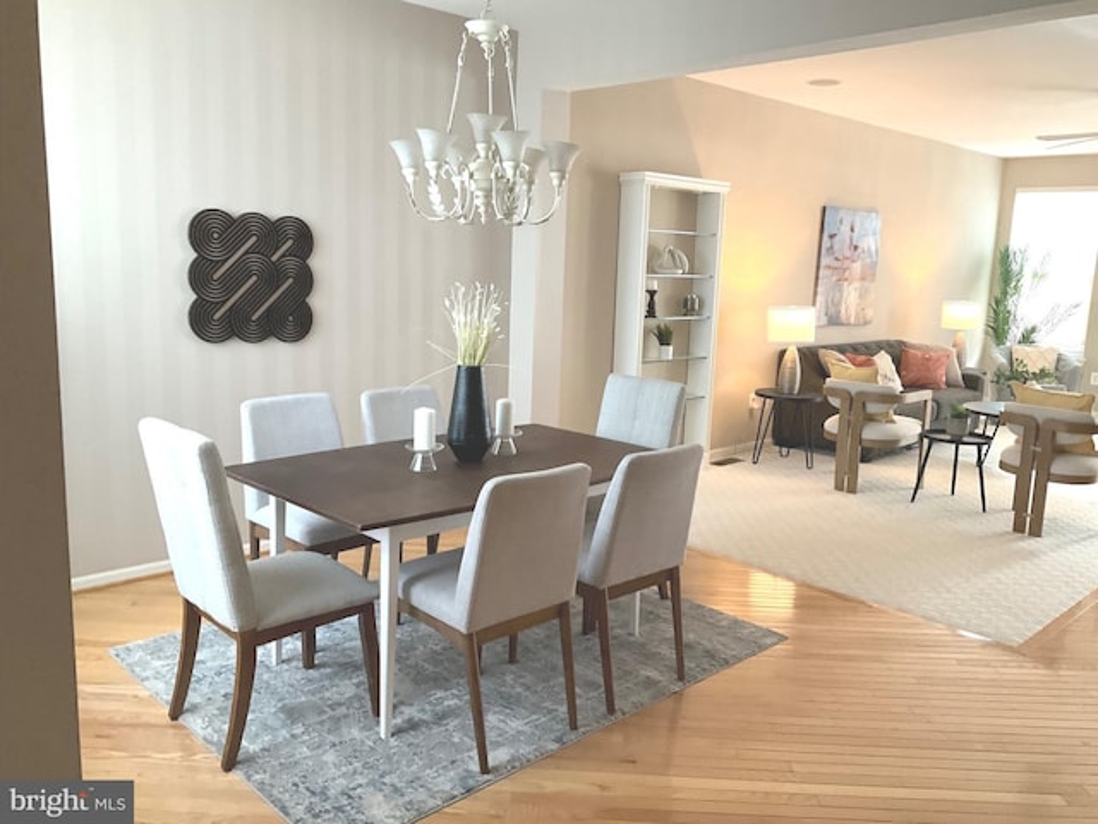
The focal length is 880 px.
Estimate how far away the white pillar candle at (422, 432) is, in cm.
309.8
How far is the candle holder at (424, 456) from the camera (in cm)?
316.0
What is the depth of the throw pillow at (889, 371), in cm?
734.0
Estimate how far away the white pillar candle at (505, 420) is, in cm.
344.3
